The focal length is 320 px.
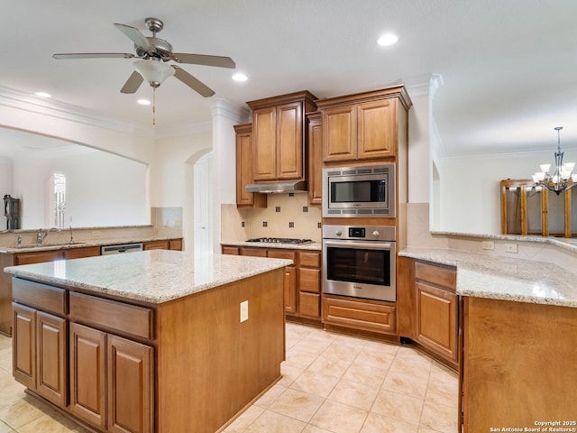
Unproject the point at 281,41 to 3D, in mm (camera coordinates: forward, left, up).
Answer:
(2596, 55, 1429)

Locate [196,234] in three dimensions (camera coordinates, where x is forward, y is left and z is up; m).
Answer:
(5.85, 1.69, -0.32)

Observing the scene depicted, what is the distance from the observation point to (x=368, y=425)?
1.88 metres

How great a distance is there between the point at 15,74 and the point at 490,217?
8328 mm

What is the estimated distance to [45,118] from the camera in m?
3.88

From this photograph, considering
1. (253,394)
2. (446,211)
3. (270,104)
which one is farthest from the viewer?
(446,211)

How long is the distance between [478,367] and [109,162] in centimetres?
714

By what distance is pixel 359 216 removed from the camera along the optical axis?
3.18 meters

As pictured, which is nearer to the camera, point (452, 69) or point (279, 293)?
point (279, 293)

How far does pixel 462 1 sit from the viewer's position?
81.7 inches

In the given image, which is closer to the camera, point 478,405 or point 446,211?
point 478,405

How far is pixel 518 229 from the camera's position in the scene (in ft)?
22.1

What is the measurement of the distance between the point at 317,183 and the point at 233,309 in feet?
6.94

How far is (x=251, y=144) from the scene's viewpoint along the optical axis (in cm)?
413

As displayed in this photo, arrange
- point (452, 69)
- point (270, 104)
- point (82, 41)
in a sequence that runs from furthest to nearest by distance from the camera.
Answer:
point (270, 104), point (452, 69), point (82, 41)

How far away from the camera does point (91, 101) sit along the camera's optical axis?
3914 millimetres

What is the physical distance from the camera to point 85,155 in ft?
22.4

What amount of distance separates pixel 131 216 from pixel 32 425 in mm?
4973

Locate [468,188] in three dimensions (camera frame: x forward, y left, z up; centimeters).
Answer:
(729, -414, 63)

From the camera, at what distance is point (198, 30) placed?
242 centimetres

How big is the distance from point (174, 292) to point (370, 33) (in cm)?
234

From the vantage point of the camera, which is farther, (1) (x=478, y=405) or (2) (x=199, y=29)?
(2) (x=199, y=29)

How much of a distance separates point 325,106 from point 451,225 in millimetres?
5704
